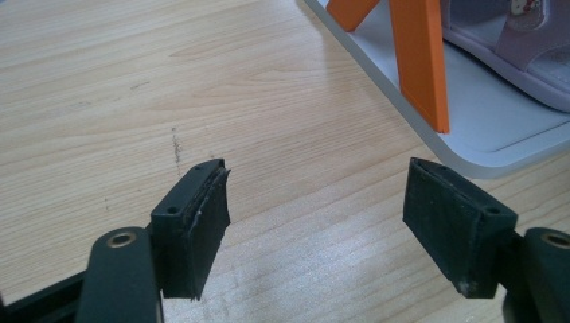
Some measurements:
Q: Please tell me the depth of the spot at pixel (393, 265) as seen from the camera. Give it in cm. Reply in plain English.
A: The spot at pixel (393, 265) has a depth from the camera of 13.4 cm.
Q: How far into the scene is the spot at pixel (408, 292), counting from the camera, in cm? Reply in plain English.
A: From the viewpoint of this photo, the spot at pixel (408, 292) is 12.8 cm away.
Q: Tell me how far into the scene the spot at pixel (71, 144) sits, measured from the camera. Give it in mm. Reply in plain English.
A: From the lens, the spot at pixel (71, 144) is about 186 mm away.
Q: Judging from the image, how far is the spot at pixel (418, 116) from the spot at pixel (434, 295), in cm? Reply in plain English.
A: The spot at pixel (418, 116) and the spot at pixel (434, 295) sit about 9.6 cm from each other.
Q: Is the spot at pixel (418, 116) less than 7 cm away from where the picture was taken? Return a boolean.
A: false
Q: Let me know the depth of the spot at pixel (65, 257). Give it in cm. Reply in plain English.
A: The distance between the lens and the spot at pixel (65, 257) is 14.5 cm.
